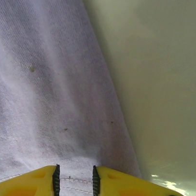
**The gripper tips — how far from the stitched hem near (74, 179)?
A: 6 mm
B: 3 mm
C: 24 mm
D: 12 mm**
C

